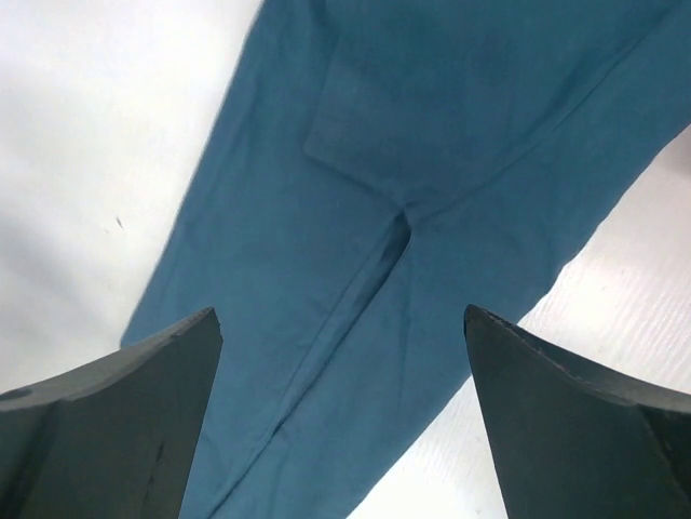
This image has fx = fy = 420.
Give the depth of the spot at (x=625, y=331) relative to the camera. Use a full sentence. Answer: The camera sees the spot at (x=625, y=331) at a depth of 26.0cm.
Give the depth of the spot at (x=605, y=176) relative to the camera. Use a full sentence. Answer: The camera sees the spot at (x=605, y=176) at a depth of 24.1cm.
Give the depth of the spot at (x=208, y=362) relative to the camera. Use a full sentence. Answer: The camera sees the spot at (x=208, y=362) at a depth of 13.6cm.
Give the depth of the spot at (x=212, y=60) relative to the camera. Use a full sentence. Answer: The camera sees the spot at (x=212, y=60) at a depth of 27.2cm.
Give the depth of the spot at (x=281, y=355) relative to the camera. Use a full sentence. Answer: The camera sees the spot at (x=281, y=355) at a depth of 30.4cm.
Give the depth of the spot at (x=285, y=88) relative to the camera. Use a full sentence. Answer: The camera sees the spot at (x=285, y=88) at a depth of 26.5cm.
